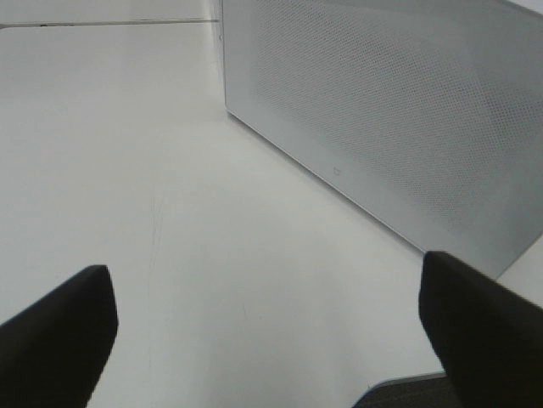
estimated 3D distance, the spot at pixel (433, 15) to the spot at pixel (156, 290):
314 mm
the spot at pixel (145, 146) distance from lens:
501 mm
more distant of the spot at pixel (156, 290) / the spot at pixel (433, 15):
The spot at pixel (156, 290)
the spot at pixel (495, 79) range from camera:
269 mm
